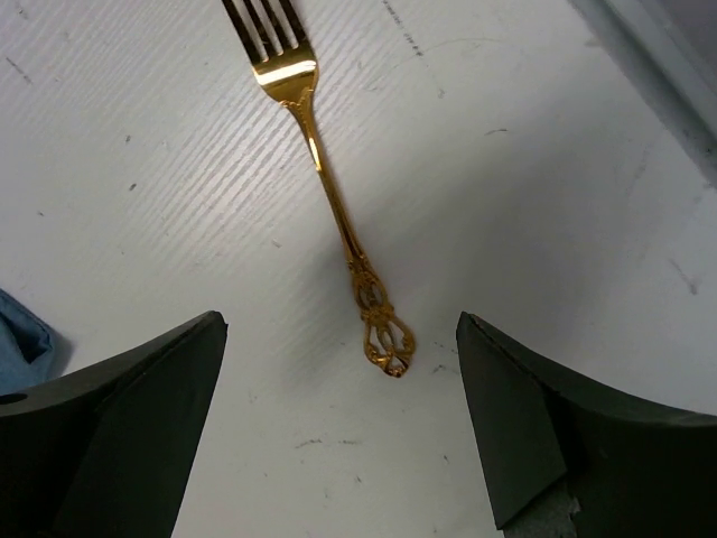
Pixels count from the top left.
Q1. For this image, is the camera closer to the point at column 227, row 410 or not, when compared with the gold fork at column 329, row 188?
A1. No

